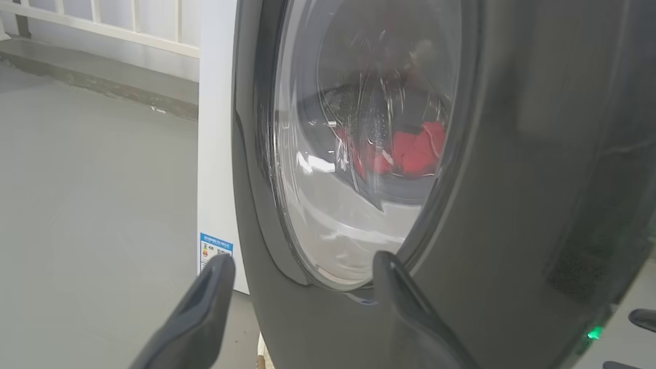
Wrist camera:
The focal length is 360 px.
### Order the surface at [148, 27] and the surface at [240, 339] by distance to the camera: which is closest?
The surface at [240, 339]

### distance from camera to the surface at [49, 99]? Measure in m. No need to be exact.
1.13 m

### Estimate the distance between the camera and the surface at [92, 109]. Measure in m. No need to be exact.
1.14 m

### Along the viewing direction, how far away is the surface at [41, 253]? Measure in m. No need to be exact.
0.65 m

